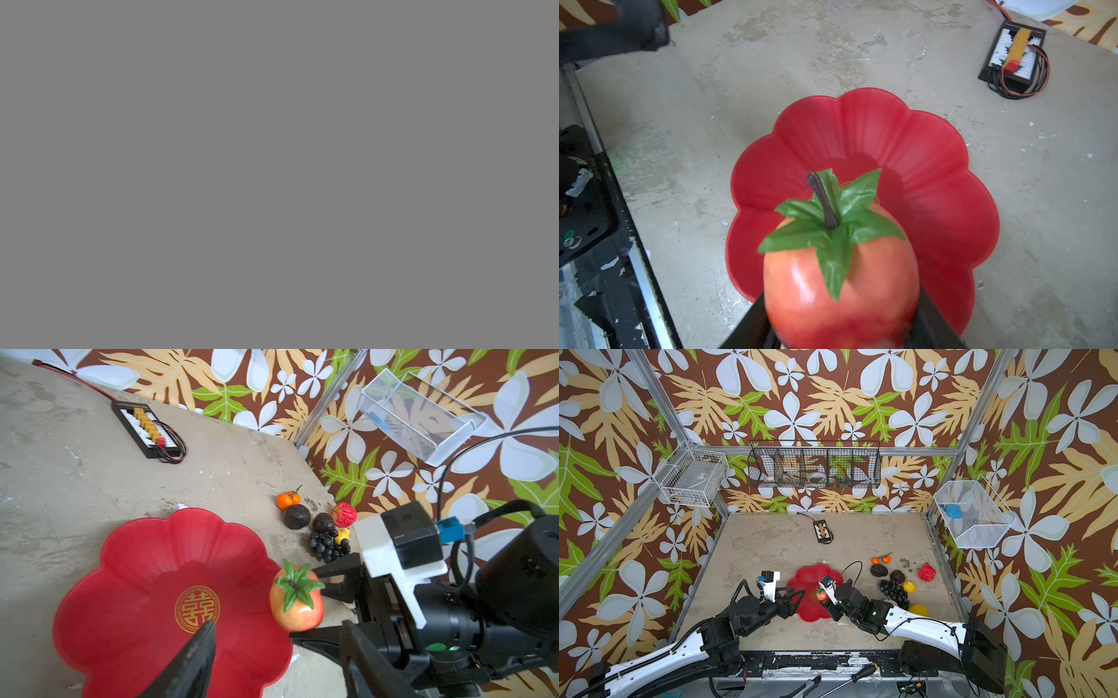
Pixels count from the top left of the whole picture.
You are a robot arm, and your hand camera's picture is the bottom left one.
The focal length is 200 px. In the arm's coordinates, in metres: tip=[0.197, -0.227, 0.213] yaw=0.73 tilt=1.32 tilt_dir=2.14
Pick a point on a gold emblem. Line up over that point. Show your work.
Gold emblem: pixel (197, 608)
Spot straight below the gripper: (175, 695)
Error right in the picture ~ -0.002 m
Error up in the picture ~ 0.086 m
Picture right, in the arm's axes = (cos(yaw), sin(yaw)) = (cos(0.73), sin(0.73)) = (0.745, 0.667)
Picture up, in the arm's axes = (-sin(yaw), cos(yaw)) = (-0.667, 0.745)
Move = error right * picture right + error up * picture up = -0.002 * (0.745, 0.667) + 0.086 * (-0.667, 0.745) = (-0.059, 0.063) m
Goal = tip + move = (0.197, -0.227) + (-0.059, 0.063) = (0.138, -0.164) m
Length of the move = sqrt((-0.059)**2 + 0.063**2) = 0.086 m
Lined up already (within 0.02 m)? 0.086 >= 0.02, so no
